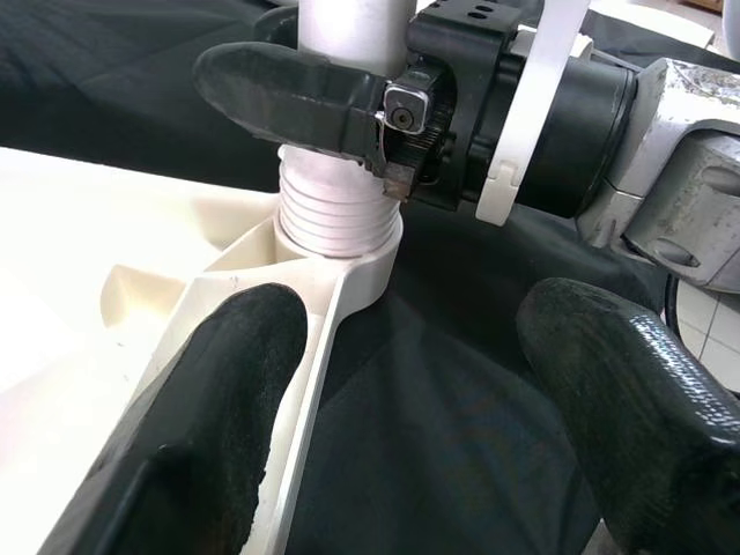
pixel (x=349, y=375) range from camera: 190 mm.
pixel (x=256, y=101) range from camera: 125 mm.
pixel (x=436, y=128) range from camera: 120 mm.
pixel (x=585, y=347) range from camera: 76 mm.
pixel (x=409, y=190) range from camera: 131 mm.
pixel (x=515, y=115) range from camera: 114 mm.
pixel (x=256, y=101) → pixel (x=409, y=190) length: 48 mm.
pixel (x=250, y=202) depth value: 202 mm.
